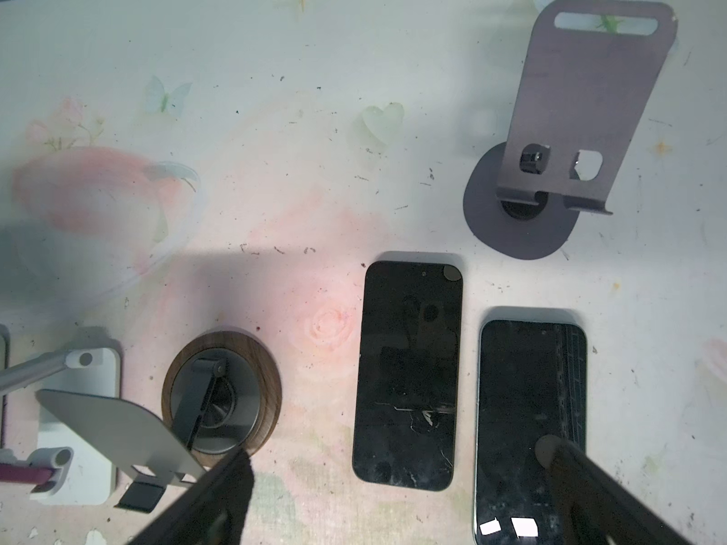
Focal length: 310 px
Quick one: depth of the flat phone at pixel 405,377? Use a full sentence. From the lens, the flat phone at pixel 405,377 is about 21.8 cm away.
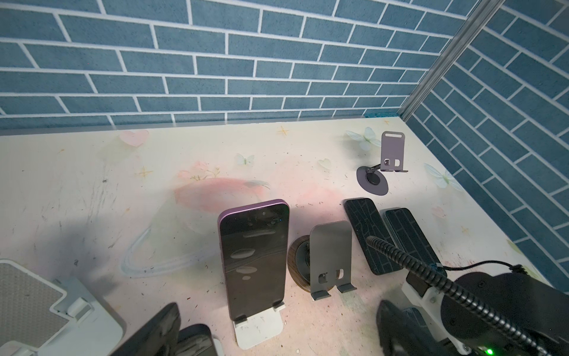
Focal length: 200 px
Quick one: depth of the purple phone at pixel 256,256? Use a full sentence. From the lens, the purple phone at pixel 256,256 is about 20.6 cm away.
